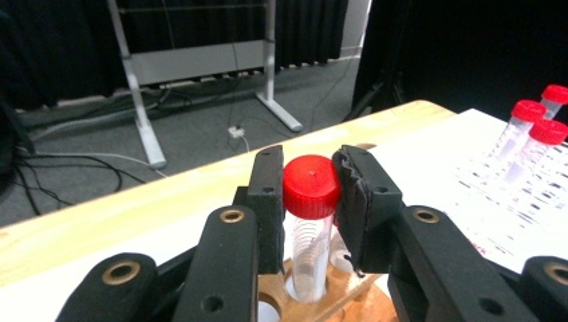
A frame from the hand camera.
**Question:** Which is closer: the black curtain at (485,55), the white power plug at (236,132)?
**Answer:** black curtain

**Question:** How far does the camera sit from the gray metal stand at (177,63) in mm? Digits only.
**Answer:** 1482

